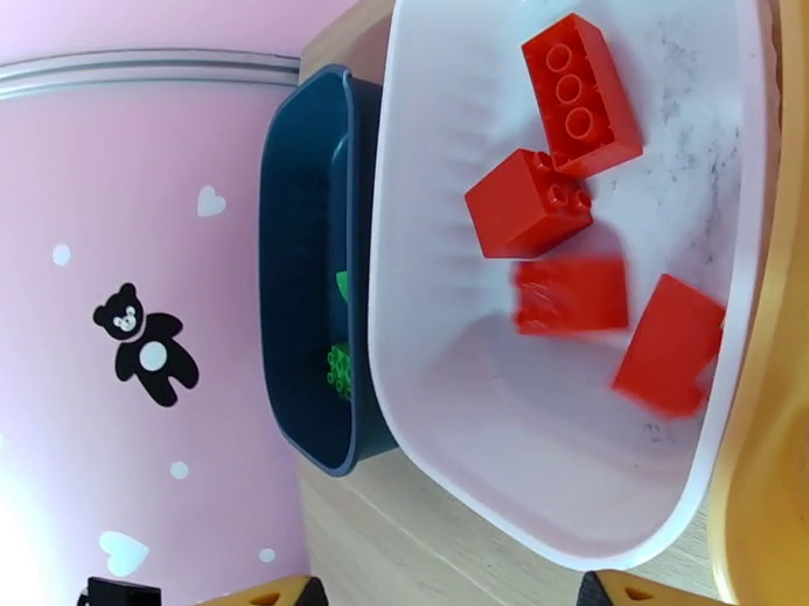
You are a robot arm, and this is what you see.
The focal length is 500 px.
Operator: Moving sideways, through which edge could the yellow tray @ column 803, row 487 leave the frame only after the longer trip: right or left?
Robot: left
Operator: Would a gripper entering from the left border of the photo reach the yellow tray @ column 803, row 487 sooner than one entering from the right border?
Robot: no
